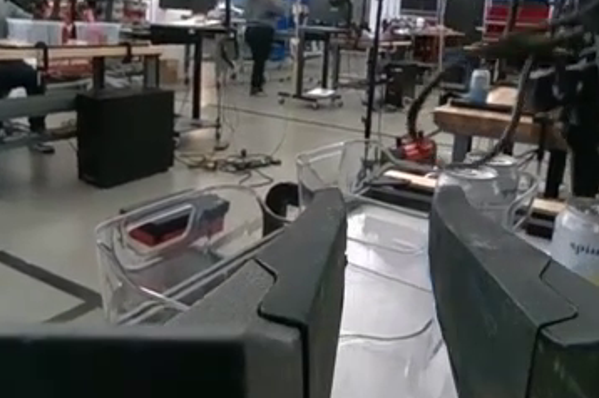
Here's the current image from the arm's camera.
**Question:** Need to know: does aligning with the white can at pixel (x=596, y=253) require a leftward move of the jaws?
**Answer:** no

**Question:** How deep is the white can at pixel (x=596, y=253) relative to the fingertips, in the gripper's pointing direction in cm?
**Answer:** 26.6 cm

**Question:** I'd like to know the vertical offset, gripper frame, from my fingers' line to the white can at pixel (x=596, y=253). Report lengths in cm.
**Answer:** down 18.4 cm

